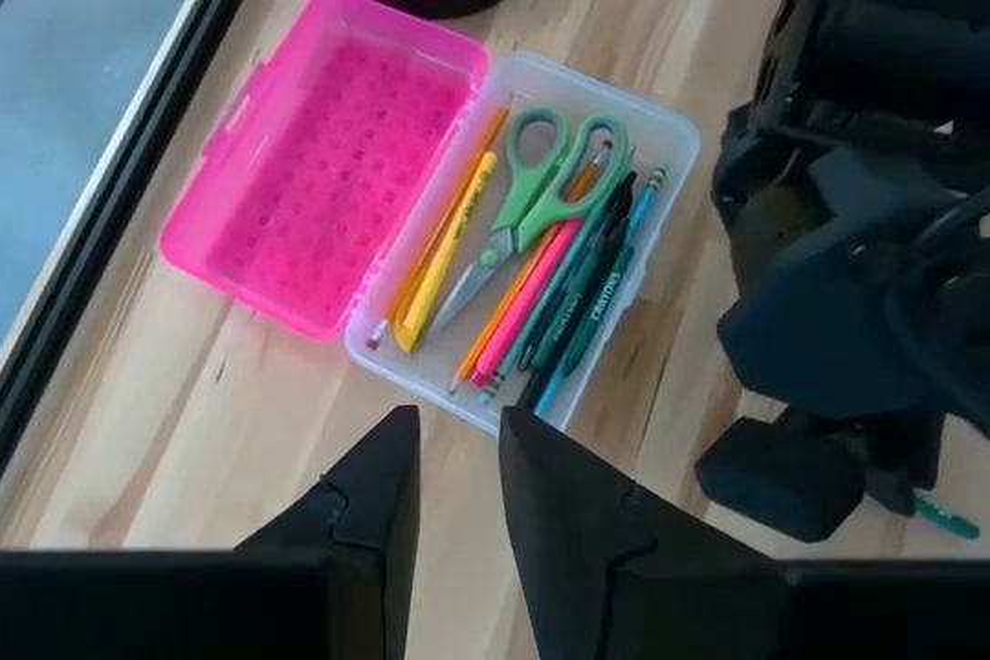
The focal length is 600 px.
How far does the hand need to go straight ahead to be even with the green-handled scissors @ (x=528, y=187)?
10.9in ahead.

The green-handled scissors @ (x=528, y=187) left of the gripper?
no

